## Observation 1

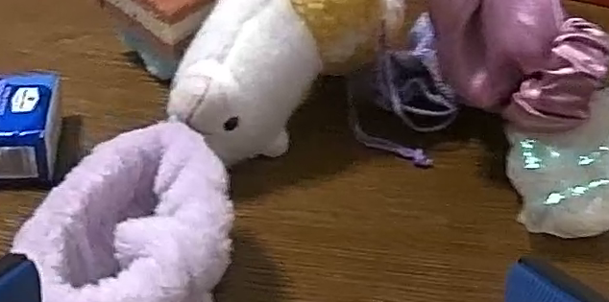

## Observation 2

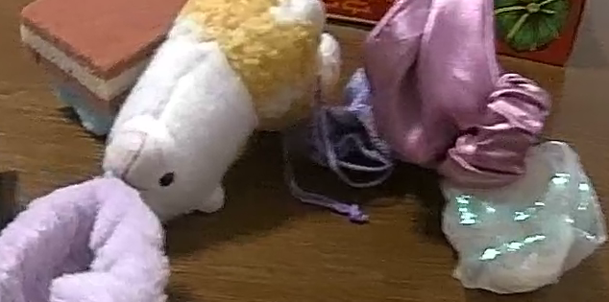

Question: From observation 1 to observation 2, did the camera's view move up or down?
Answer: up

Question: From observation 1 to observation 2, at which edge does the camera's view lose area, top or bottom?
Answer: bottom

